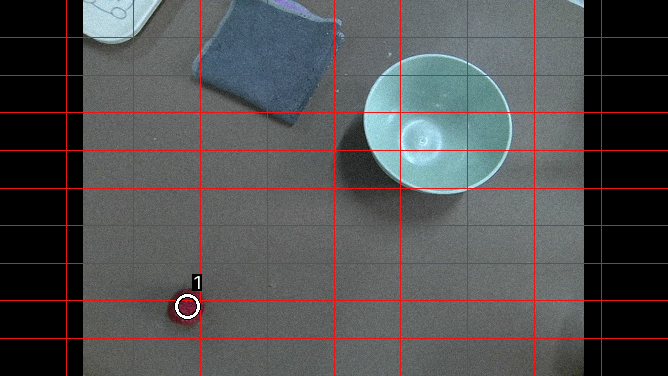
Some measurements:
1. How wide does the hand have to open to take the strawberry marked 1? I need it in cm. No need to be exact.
3 cm wide.
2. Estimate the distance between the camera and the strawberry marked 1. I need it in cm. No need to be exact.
I'd estimate 32 cm.
